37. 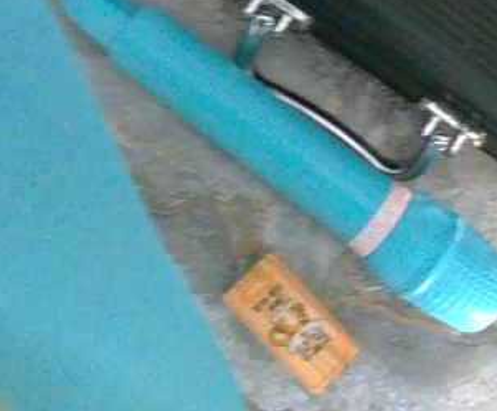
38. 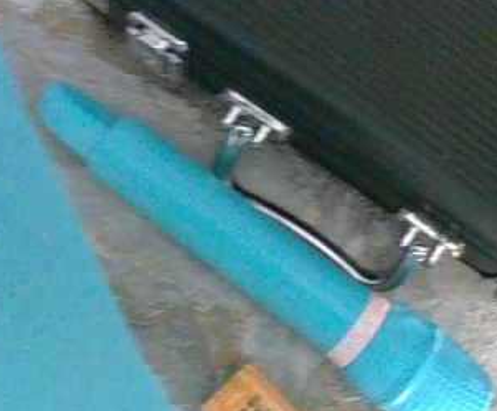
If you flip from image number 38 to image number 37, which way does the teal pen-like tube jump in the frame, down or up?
up
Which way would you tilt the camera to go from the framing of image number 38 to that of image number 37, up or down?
down
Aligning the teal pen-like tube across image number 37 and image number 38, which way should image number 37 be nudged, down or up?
down
